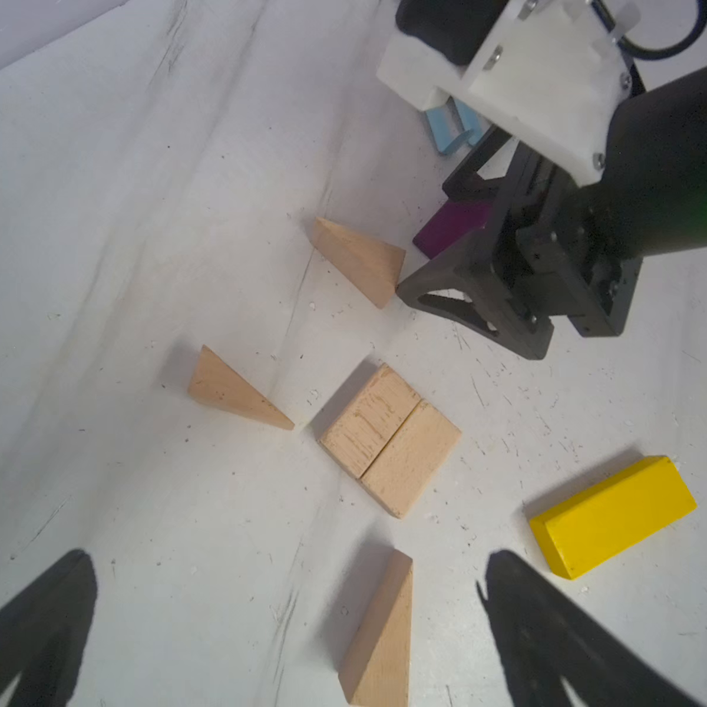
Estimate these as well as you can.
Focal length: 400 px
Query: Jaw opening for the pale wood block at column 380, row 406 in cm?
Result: 3.0 cm.
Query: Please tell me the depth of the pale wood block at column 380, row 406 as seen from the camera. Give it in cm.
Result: 22.9 cm.
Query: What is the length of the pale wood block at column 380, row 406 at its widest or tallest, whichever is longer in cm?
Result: 5.9 cm.
